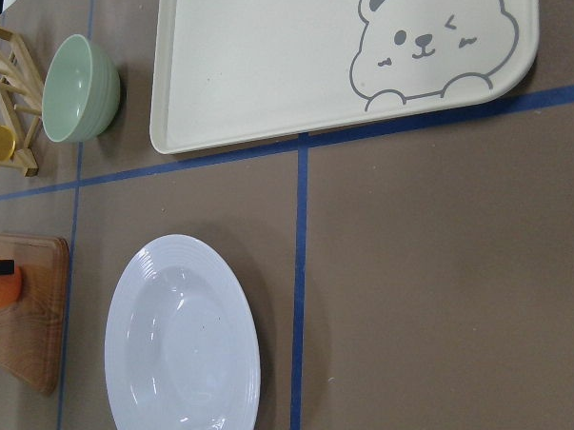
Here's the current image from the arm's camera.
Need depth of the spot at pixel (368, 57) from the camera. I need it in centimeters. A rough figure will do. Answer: 33 cm
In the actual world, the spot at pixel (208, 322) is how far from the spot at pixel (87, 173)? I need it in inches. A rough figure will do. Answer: 13 in
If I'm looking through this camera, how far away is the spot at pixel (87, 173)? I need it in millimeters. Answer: 600 mm
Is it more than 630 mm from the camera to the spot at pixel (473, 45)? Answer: no
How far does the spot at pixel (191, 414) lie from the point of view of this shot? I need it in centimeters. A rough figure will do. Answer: 40 cm
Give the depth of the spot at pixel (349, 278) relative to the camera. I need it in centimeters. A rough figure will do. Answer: 32 cm
